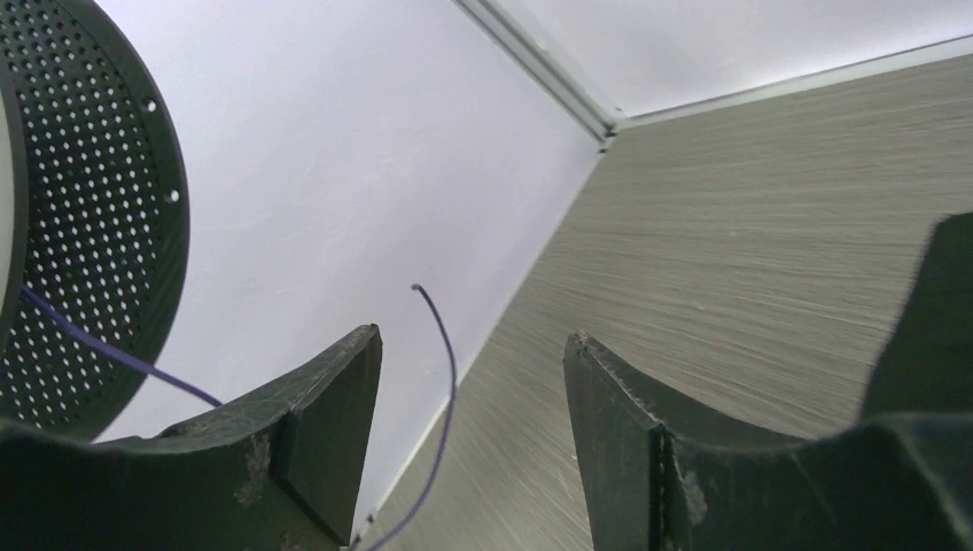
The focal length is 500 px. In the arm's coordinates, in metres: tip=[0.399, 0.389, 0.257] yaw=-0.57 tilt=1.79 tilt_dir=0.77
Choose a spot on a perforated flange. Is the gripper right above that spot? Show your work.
Perforated flange: pixel (109, 206)
Going straight down, the gripper lands: below the picture
Offset right in the picture ≈ -0.056 m
Offset up in the picture ≈ 0.030 m
Picture right, in the arm's axes = (cos(yaw), sin(yaw)) = (cos(-0.57), sin(-0.57)) = (0.842, -0.540)
Picture up, in the arm's axes = (-sin(yaw), cos(yaw)) = (0.540, 0.842)
Move = offset right · picture right + offset up · picture up = -0.056 · (0.842, -0.540) + 0.030 · (0.540, 0.842) = (-0.031, 0.056) m
Target = tip + move = (0.399, 0.389) + (-0.031, 0.056) = (0.368, 0.445) m
Length of the move = √((-0.031)² + 0.056²) = 0.064 m
Lined up (within 0.02 m)? 0.064 ≥ 0.02, so no
